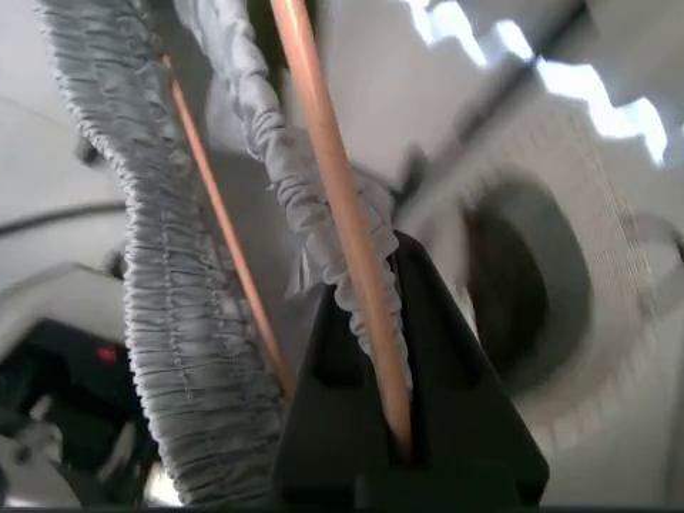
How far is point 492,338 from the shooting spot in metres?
1.081

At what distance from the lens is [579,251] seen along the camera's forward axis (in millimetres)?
896

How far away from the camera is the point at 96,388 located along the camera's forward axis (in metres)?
0.794

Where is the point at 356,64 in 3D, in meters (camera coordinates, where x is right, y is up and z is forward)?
(0.041, 0.526, 1.254)

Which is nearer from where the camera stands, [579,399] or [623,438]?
[579,399]

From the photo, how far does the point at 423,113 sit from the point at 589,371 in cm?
79.5

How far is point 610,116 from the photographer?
4.581ft

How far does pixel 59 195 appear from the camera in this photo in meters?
1.049

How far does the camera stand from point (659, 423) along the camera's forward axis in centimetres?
120.4

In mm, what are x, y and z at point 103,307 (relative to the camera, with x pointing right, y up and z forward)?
(-404, -86, 768)

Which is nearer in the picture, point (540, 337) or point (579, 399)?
point (579, 399)

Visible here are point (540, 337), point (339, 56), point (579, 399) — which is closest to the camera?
point (579, 399)

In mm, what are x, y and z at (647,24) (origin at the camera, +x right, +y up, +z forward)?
(773, 586, 1145)

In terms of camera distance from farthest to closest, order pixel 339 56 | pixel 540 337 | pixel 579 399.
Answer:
pixel 339 56 → pixel 540 337 → pixel 579 399

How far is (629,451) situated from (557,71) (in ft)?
3.526

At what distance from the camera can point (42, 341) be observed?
771 millimetres

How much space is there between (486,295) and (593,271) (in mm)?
285

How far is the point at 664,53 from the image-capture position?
1192 mm

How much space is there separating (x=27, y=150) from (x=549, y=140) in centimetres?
114.4

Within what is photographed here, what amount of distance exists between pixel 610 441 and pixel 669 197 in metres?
0.772

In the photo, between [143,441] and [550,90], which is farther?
[550,90]

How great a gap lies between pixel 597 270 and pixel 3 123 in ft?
4.401

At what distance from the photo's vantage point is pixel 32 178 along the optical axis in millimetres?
1048
